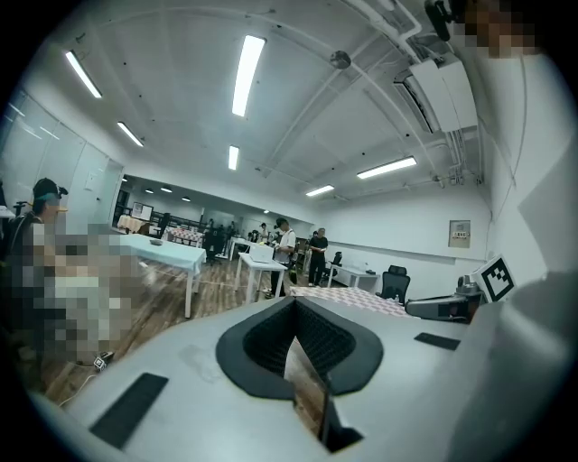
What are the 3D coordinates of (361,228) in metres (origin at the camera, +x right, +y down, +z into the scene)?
(2.158, -0.075, 3.974)

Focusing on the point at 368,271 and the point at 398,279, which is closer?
the point at 398,279

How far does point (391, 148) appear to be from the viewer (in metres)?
2.139

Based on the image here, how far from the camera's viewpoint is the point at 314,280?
12.201 ft

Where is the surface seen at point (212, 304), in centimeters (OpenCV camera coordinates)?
(-117.7, 109.2, 171.9)

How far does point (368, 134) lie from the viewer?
82.70 inches

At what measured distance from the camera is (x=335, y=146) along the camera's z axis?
270.2cm

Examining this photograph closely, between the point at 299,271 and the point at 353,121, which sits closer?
the point at 353,121

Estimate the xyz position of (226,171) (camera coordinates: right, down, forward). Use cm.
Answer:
(-228.9, -206.8, 427.3)

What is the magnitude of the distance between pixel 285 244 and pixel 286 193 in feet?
11.261

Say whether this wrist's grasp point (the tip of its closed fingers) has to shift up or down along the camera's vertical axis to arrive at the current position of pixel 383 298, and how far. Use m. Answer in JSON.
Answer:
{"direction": "down", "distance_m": 1.113}

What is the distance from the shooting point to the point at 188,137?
3.113 m

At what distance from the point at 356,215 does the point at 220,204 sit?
5.105 meters

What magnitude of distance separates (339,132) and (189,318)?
3850mm

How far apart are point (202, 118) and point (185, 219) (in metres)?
3.859

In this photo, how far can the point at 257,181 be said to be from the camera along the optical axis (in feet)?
15.752

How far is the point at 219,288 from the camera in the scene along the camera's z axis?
230.3cm

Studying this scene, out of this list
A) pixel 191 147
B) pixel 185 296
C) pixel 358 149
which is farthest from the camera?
pixel 191 147

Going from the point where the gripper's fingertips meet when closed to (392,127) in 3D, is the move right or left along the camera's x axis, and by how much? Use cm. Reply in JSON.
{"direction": "right", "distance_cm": 166.3}

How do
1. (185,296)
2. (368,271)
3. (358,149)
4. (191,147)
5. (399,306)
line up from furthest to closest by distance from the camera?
(191,147)
(368,271)
(358,149)
(185,296)
(399,306)

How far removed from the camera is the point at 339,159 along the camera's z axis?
307.4 centimetres

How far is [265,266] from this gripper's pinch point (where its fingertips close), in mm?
1934

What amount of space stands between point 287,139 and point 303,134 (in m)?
0.428

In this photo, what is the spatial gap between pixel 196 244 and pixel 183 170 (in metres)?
2.576

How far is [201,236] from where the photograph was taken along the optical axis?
3.385 metres

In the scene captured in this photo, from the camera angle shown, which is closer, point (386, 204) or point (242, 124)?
point (242, 124)

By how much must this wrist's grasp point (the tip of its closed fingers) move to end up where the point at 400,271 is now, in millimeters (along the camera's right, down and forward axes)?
(1977, 682, 1958)
